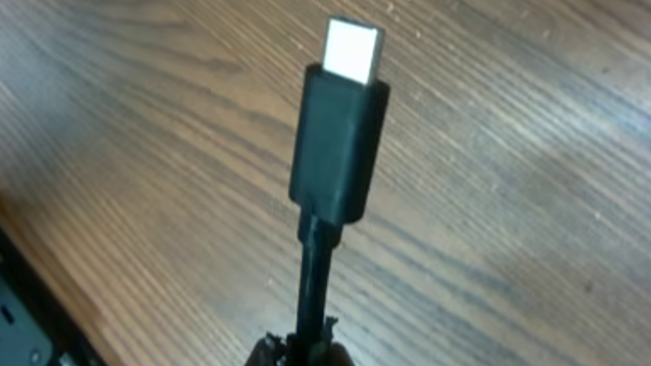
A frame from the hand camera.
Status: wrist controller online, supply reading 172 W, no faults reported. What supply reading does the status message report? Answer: The reported supply reading is 172 W.
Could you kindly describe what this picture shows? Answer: The picture shows a black cable with a silver-tipped plug held upright above a brown wood-grain surface, with part of a dark object at the lower left.
From where this photo was taken, how far away is the connector at pixel (x=339, y=120)? Answer: 0.083 m.
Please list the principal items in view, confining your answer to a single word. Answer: Cable
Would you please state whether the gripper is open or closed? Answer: The gripper appears to be closed.
